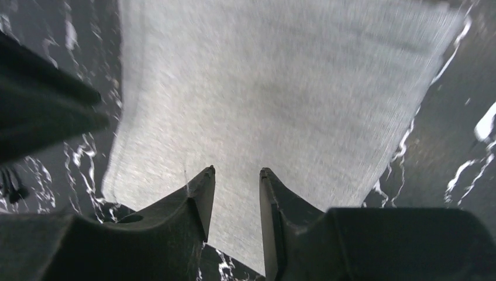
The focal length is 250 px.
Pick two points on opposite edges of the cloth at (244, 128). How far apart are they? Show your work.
True span ≈ 26.5 cm
Edges: (122, 116), (398, 143)
Span in the image = √((398 - 122)² + (143 - 116)²) = 277 px
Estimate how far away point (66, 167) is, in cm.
35.7
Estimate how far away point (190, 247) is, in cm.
8.8
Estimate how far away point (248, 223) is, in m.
0.257
